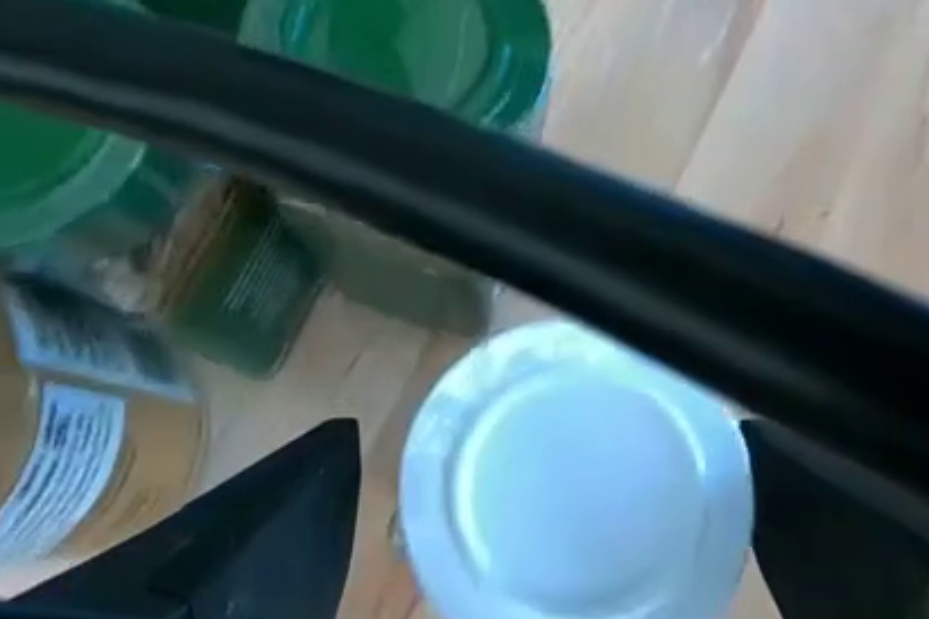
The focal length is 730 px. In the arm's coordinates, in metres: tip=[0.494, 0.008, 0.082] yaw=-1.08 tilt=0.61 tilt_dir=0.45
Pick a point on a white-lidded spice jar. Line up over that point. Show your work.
White-lidded spice jar: at (577, 495)
Where the gripper would land: (554, 449)
Offset right in the picture ≈ 0.000 m
Offset up in the picture ≈ -0.008 m
Picture right, in the arm's axes = (cos(yaw), sin(yaw)) = (cos(-1.08), sin(-1.08)) = (0.471, -0.882)
Picture up, in the arm's axes = (-sin(yaw), cos(yaw)) = (0.882, 0.471)
Move = offset right × picture right + offset up × picture up = 0.000 × (0.471, -0.882) + (-0.008) × (0.882, 0.471) = (-0.007, -0.004) m
Goal = tip + move = (0.494, 0.008) + (-0.007, -0.004) = (0.487, 0.004) m
Length of the move = √((-0.007)² + (-0.004)²) = 0.008 m
Lined up before the move (within 0.02 m)? 0.008 < 0.02, so yes
